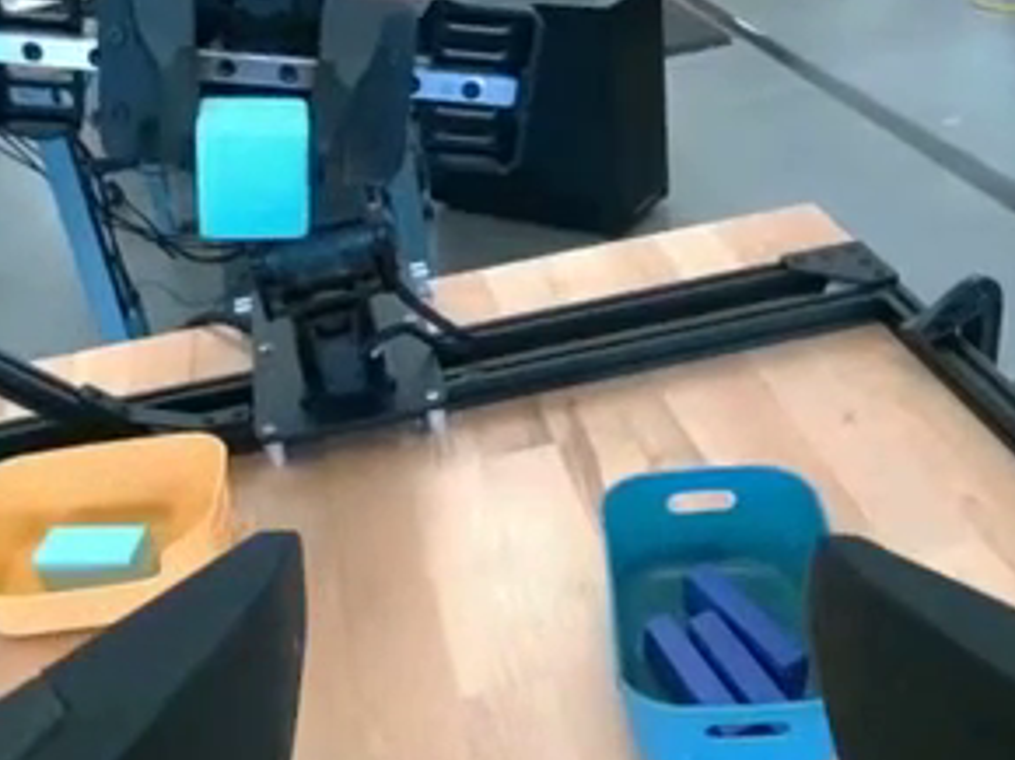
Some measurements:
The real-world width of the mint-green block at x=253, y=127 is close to 3 centimeters.
